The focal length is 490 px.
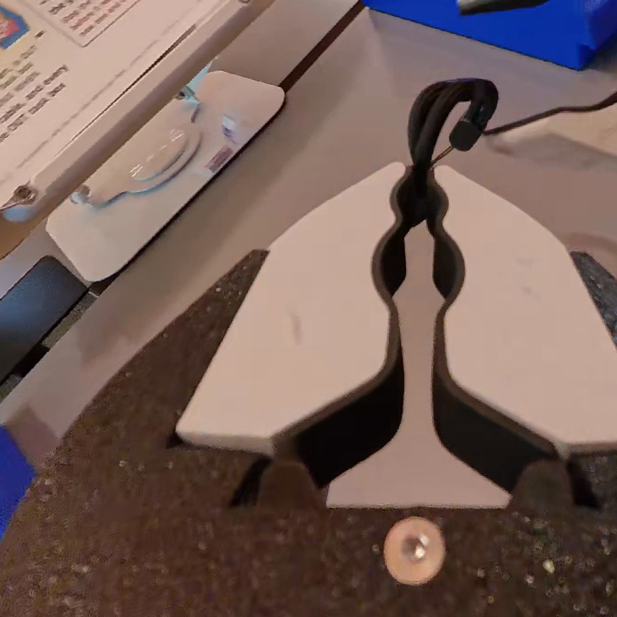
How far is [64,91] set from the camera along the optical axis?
0.32 meters

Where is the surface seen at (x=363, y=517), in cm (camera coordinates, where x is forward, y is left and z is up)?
(5.7, -0.7, -2.1)

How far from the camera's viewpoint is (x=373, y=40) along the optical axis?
16.32 inches

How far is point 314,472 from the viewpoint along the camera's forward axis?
0.08 meters

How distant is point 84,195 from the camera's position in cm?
47.6

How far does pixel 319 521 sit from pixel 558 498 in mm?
27

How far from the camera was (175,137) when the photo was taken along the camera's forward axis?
47.7cm

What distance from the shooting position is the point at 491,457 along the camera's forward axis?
2.82 inches

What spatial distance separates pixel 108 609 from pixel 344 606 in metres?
0.02

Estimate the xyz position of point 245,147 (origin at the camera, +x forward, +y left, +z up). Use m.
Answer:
(0.431, 0.051, 0.143)

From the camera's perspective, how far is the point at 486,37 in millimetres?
324

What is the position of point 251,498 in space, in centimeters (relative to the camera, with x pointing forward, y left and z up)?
(6.7, 0.5, -2.1)

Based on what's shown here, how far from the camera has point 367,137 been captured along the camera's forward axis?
35.4 centimetres

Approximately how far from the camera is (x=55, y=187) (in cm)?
32.2
